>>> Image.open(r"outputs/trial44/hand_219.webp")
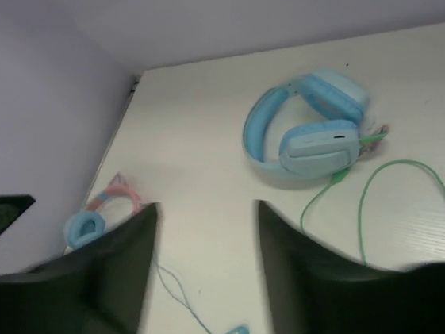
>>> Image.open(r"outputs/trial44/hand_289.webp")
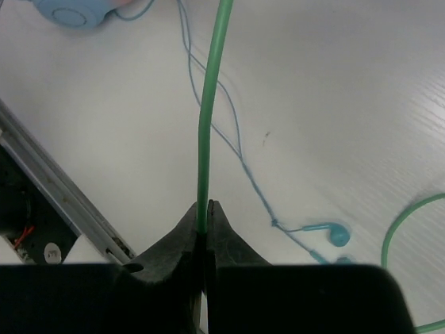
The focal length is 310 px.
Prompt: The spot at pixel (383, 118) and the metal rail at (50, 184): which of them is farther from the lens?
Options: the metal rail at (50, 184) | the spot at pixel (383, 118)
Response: the metal rail at (50, 184)

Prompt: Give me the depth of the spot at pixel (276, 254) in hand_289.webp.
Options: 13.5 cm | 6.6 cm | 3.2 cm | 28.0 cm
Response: 28.0 cm

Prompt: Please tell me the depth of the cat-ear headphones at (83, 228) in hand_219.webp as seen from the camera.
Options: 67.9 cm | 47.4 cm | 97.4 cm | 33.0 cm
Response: 67.9 cm

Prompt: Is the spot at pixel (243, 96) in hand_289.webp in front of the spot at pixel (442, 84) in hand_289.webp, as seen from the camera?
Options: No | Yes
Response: No

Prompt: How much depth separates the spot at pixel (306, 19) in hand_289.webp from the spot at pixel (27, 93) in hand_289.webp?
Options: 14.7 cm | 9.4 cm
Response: 14.7 cm

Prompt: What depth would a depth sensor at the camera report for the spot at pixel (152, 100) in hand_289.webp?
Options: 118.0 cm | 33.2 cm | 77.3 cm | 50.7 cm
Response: 33.2 cm

